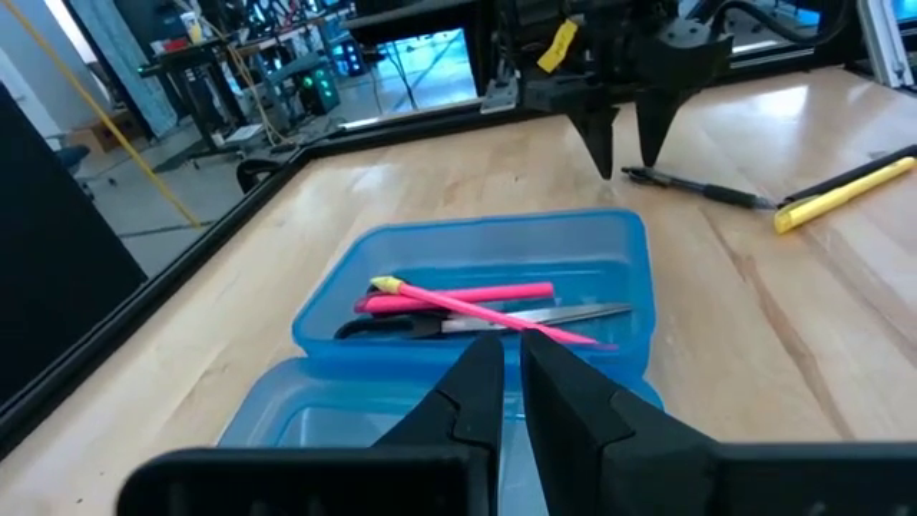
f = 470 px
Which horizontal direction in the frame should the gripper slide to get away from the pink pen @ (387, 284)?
Right

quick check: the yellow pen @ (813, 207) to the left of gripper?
No

